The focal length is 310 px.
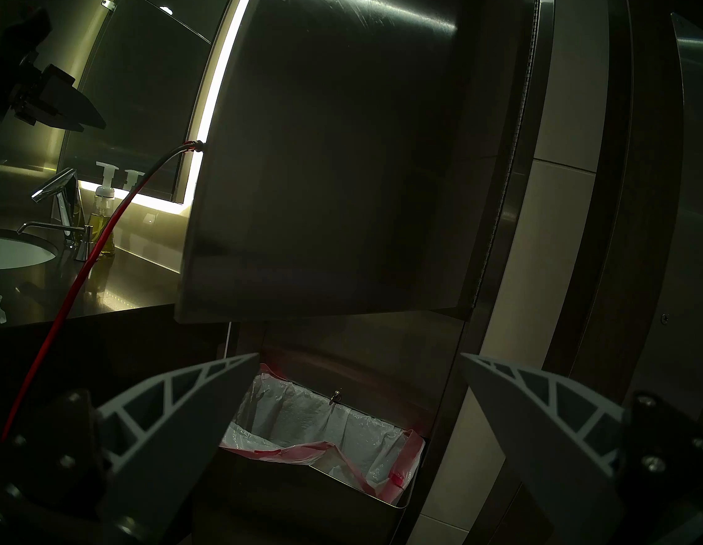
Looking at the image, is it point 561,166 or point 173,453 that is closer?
point 173,453

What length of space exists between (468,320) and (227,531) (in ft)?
2.17

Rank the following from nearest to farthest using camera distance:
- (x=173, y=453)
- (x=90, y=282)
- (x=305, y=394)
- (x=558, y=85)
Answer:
(x=173, y=453)
(x=558, y=85)
(x=90, y=282)
(x=305, y=394)

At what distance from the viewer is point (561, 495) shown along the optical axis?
0.06m

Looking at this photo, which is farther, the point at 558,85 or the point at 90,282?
the point at 90,282

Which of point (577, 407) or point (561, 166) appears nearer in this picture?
point (577, 407)

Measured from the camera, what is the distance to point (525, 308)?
40.8 centimetres

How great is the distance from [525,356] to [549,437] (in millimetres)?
409

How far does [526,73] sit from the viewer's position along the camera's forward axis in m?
0.39

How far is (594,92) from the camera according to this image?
0.36 metres

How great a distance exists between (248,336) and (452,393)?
40.0cm

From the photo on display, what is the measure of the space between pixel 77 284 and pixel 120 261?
35.3cm

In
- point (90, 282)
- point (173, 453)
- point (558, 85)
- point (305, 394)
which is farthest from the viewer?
point (305, 394)

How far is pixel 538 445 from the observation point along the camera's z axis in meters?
0.07

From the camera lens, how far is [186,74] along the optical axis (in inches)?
21.41

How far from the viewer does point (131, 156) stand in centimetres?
60.7

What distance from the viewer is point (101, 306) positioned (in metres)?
0.38

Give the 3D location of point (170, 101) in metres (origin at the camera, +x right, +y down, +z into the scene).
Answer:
(-0.368, -0.348, 0.560)

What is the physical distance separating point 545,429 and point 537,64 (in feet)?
1.70

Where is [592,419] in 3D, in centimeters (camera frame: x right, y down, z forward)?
(5.5, 3.4, 5.9)

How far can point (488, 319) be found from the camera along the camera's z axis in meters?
0.42

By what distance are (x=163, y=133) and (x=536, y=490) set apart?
745 millimetres

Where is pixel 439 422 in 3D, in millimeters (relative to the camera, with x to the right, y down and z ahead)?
(138, 235, 451)
